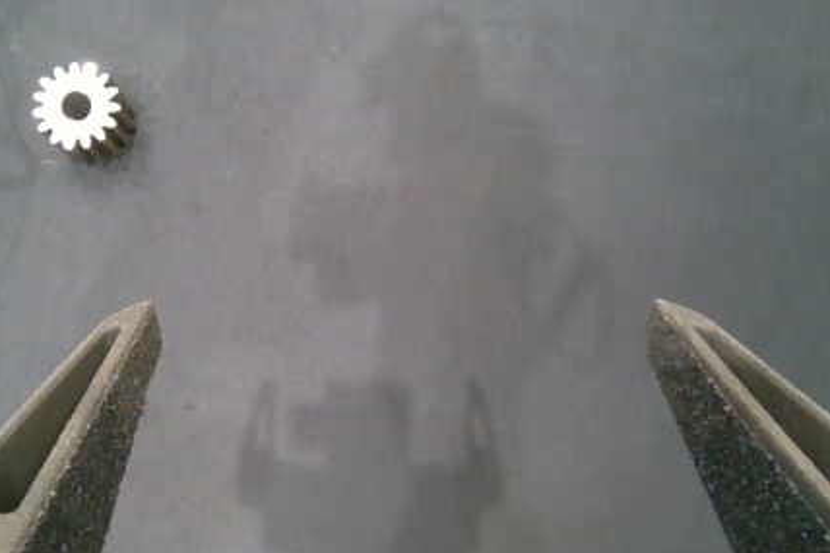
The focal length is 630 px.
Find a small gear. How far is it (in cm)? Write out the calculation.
Pixel: (84, 113)
Edges: (53, 145), (114, 84)
Span in the image = √((114 - 53)² + (145 - 84)²) = 86 px
True span ≈ 4.1 cm
Distance from the camera = focal length × true span / span in the image = 630 × 4.1 / 86 = 30.0 cm
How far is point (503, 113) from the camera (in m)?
0.328
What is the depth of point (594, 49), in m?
0.329
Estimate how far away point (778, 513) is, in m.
0.085
